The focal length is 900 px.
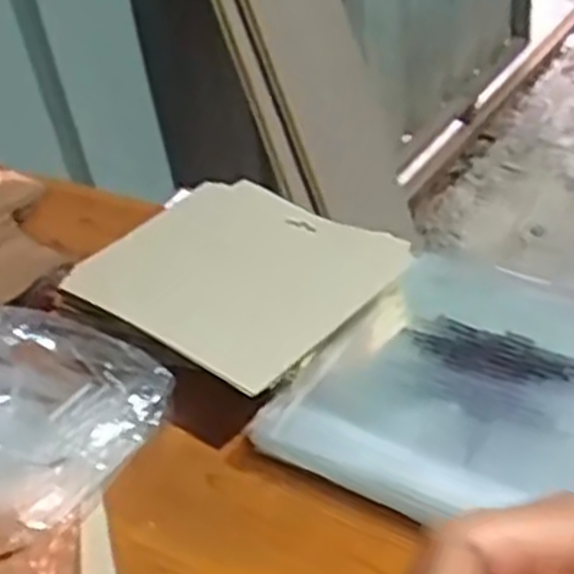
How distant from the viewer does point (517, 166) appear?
2336 millimetres

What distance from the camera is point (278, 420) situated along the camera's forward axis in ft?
1.795

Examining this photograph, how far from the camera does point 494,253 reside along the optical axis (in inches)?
81.54

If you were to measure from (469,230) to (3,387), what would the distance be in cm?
169.4

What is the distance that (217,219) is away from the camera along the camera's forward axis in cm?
71.4

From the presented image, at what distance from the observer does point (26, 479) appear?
525mm

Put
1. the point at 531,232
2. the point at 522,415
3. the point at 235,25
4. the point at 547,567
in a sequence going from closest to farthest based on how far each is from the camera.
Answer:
1. the point at 547,567
2. the point at 522,415
3. the point at 235,25
4. the point at 531,232

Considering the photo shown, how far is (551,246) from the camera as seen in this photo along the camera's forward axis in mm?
2053

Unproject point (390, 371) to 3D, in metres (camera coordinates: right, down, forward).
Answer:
(0.067, 0.055, 0.577)

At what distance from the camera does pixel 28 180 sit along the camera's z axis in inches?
32.84

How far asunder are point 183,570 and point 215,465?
78mm

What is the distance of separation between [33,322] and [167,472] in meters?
0.135

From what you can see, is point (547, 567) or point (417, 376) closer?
point (547, 567)

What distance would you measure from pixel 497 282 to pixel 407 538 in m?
0.215

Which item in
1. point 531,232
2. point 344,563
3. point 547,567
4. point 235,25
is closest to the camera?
point 547,567

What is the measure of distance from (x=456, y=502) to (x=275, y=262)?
0.266 metres

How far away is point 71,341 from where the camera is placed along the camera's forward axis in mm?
588

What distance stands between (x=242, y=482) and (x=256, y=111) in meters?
0.951

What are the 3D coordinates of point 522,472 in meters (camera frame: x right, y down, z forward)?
(0.134, 0.105, 0.498)

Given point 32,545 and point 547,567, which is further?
point 32,545

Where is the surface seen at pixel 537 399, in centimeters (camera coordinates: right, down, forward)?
(15.4, 6.9, 54.3)

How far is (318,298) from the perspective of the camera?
26.52 inches
